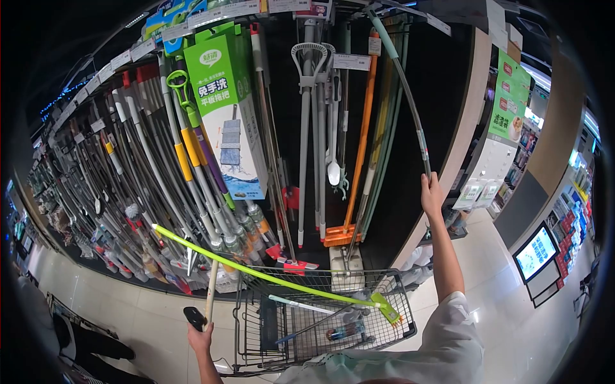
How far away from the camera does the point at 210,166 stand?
729mm

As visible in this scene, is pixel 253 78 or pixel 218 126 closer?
pixel 218 126

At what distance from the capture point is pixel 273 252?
125.1 centimetres

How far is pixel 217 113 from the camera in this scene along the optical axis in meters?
0.460

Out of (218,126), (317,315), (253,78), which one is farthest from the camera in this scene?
(317,315)

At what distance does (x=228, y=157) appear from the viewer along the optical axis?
0.567 metres

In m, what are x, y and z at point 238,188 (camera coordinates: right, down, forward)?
(-0.239, -0.041, 0.662)

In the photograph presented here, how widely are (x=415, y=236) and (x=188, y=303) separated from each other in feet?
6.471

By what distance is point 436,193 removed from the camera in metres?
0.469

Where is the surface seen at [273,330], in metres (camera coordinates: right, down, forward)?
(-0.157, 0.602, 0.763)

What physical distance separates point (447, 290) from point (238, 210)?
1.013 meters

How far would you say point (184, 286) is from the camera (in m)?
1.232

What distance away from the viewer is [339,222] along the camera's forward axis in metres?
1.313

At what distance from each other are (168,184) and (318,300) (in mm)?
1071

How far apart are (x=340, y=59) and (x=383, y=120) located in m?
0.477

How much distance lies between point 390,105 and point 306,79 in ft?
1.464

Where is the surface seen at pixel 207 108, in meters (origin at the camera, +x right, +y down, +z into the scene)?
(-0.271, -0.252, 0.445)

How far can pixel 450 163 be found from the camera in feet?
1.604

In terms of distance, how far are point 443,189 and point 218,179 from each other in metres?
0.872

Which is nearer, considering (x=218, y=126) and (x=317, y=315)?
(x=218, y=126)

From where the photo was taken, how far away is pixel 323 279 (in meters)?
1.620

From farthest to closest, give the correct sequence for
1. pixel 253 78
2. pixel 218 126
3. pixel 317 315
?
pixel 317 315
pixel 253 78
pixel 218 126
